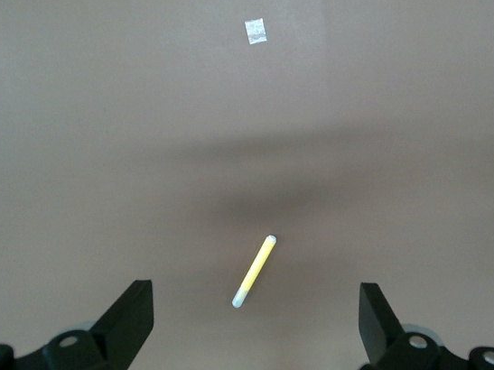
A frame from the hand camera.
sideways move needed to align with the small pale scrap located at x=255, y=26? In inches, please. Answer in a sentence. I need to move sideways to line up with the small pale scrap located at x=255, y=26, and the move is 0.9 in left.
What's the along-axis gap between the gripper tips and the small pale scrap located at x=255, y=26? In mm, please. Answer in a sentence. The small pale scrap located at x=255, y=26 lies ahead of the gripper tips, along the gripper axis, by 319 mm.
